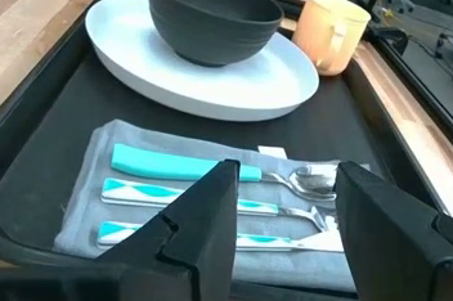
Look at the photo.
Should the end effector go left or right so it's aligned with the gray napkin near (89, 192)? left
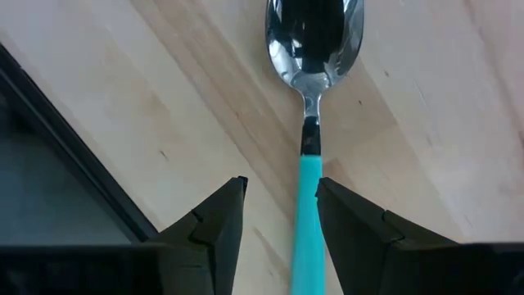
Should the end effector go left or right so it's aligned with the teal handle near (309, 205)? right
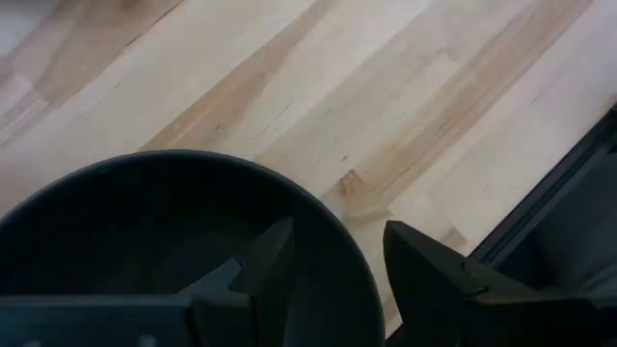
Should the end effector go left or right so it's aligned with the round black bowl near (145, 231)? left
